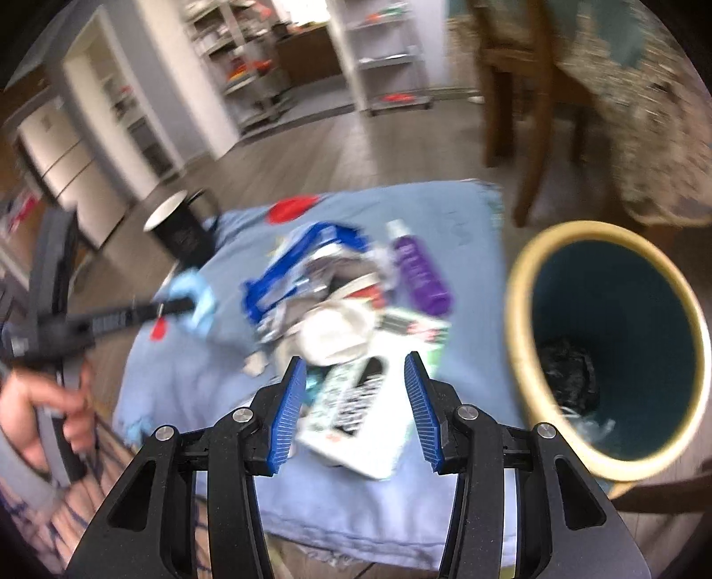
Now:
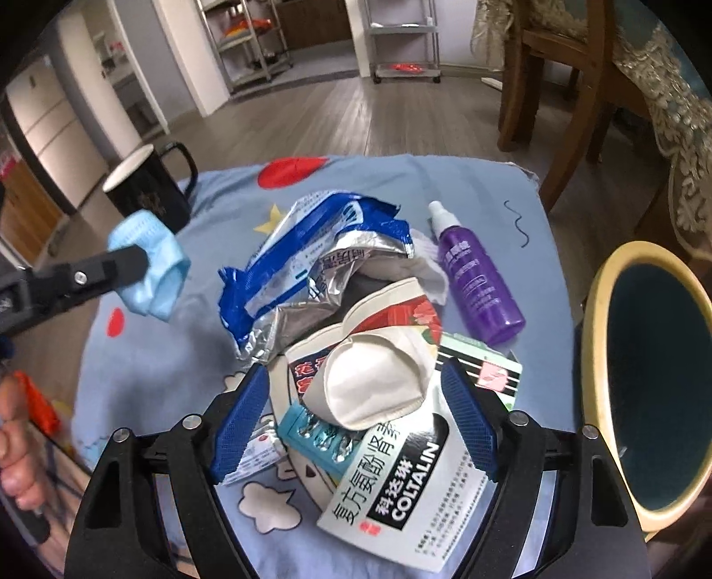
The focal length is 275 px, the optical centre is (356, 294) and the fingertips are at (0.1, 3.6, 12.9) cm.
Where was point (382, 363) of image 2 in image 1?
[336, 320]
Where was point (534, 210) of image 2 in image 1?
[479, 216]
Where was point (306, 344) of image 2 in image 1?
[300, 322]
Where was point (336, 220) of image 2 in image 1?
[319, 240]
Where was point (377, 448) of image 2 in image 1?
[336, 380]
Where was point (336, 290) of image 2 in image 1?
[320, 286]
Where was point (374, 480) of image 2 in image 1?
[334, 402]
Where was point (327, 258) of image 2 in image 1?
[311, 264]
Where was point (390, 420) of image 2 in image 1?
[345, 361]
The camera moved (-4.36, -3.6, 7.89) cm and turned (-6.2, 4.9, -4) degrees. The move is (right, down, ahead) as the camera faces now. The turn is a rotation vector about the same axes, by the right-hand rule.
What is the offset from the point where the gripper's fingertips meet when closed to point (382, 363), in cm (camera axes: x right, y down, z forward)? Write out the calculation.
In image 1: (336, 320)
Lens distortion: small
Corrected for the turn = (336, 320) rotated by (6.2, -4.9, 4) degrees = (312, 288)
Disparity in y = 288 - 363 = -75 px
Pixels from centre = 288 - 294 = -6 px
Depth = (focal length × move down - pixels from centre × move ahead) / disparity = (275 × (-3.6) - (-6) × 7.89) / (-75) = (-990 - (-47.34)) / (-75) = -942.66 / (-75) = 12.6 cm
Right of the camera = (x - centre x) × depth / focal length = (382 - 356) × 12.6 / 275 = 1.2 cm
Down from the camera = (y - centre y) × depth / focal length = (363 - 294) × 12.6 / 275 = 3.2 cm
From the fingertips = (right, down, depth) - fingertips = (1.2, 3.2, 12.6) - (0.1, 3.6, 12.9) = (1.1, -0.4, -0.3) cm
Between the fingers? yes
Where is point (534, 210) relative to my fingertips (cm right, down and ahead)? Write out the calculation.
In image 1: (479, 216)
Lens distortion: too large to triangulate
Depth ≈ 21.4 cm
Right of the camera ≈ 17.0 cm
Down from the camera ≈ -8.0 cm
From the fingertips = (right, down, depth) - fingertips = (17.0, -8.0, 21.4) - (0.1, 3.6, 12.9) = (16.9, -11.6, 8.5) cm
Between the fingers? no
